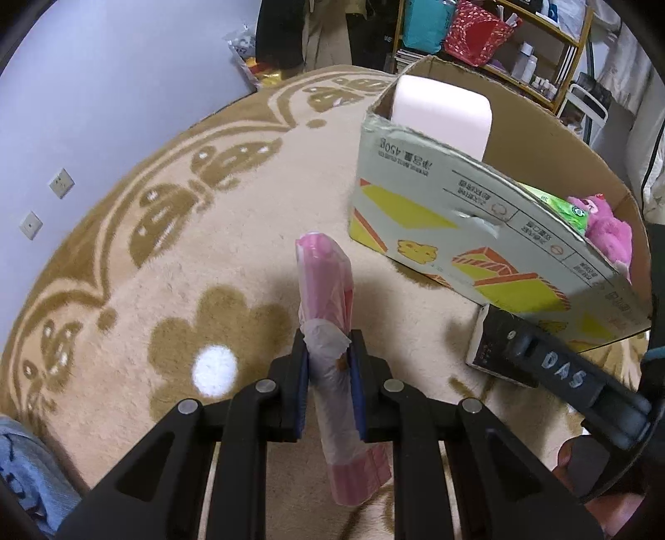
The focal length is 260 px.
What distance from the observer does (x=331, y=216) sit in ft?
0.676

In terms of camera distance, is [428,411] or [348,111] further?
[348,111]

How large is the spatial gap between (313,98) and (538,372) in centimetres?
42.6

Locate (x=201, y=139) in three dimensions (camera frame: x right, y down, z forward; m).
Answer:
(-0.168, -0.175, 0.277)

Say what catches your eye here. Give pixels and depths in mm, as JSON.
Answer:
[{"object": "pink packet", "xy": [328, 290], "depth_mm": 106}, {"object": "rug", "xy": [258, 232], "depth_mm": 198}]

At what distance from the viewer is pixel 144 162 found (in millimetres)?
264

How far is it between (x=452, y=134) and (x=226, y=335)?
18.0cm

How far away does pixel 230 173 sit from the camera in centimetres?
23.6

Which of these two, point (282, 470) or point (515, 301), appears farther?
point (515, 301)

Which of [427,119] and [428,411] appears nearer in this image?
[428,411]

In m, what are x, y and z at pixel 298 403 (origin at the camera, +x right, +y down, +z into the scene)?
(-0.009, 0.041, 0.072)

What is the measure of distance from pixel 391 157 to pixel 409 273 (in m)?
0.101

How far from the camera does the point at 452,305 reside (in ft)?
0.576

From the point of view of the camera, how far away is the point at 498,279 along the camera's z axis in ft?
0.450

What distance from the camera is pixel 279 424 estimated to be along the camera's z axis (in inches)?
2.54

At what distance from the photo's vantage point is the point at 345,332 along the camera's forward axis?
0.109m

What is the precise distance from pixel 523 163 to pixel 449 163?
17.0cm

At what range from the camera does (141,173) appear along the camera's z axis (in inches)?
9.85
